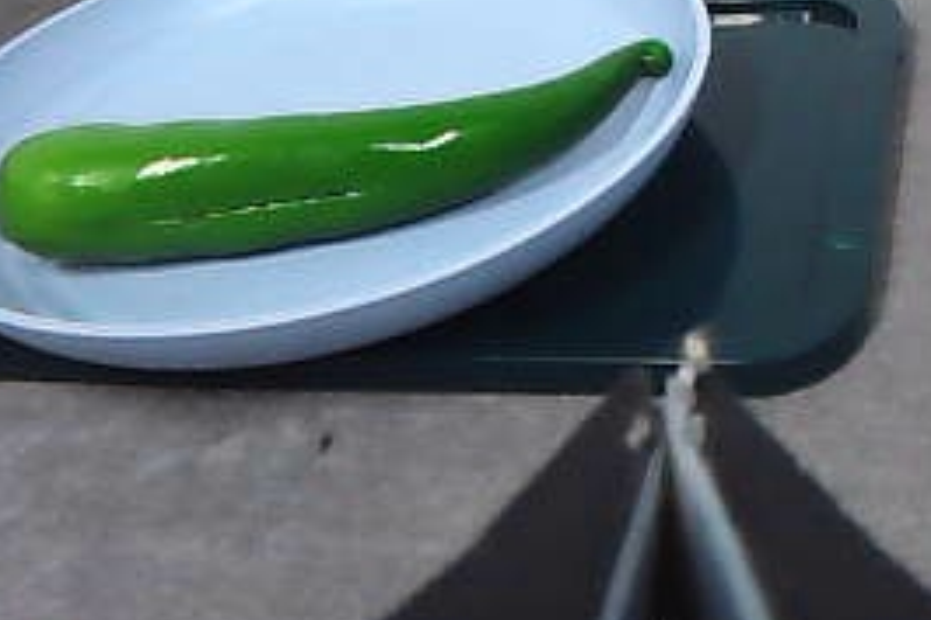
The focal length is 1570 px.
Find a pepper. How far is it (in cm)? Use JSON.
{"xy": [201, 183], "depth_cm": 35.5}
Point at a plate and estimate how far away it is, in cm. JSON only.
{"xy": [397, 8], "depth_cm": 45.9}
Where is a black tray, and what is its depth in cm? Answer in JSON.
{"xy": [754, 243], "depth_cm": 35.7}
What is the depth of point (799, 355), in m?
0.320
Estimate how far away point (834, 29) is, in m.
0.434
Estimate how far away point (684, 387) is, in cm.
12.3
